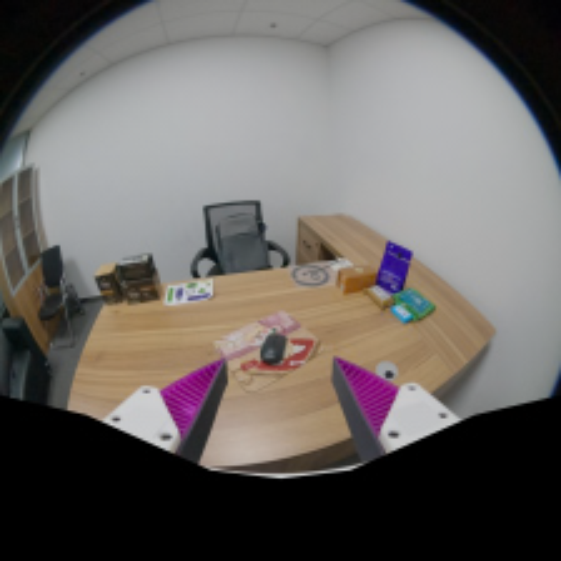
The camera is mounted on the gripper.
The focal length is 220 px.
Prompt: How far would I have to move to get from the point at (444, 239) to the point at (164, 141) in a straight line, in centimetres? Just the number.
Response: 208.4

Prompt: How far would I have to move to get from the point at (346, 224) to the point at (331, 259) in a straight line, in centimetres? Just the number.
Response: 34.8

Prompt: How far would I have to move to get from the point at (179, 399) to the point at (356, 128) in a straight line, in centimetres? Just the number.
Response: 186.2

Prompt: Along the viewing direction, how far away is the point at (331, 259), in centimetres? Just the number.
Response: 141.0

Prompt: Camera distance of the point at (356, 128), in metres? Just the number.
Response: 1.329

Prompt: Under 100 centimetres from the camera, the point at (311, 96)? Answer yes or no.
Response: No

